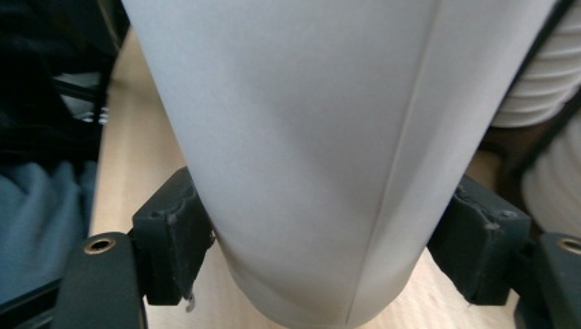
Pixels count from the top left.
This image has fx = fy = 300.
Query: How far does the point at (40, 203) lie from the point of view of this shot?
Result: The point at (40, 203) lies at roughly 0.213 m from the camera.
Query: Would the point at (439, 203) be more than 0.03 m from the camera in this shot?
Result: Yes.
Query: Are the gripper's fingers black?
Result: Yes, they are
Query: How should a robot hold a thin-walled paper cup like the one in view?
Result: Gently, without crushing it
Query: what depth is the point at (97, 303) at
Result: The z-distance from the camera to the point at (97, 303) is 0.050 m.
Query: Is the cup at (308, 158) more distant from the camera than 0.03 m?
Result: Yes.
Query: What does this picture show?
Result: A white paper cup sits between two black gripper fingers above a light wood-coloured surface, with stacked white items at the right and dark and blue fabric at the left.
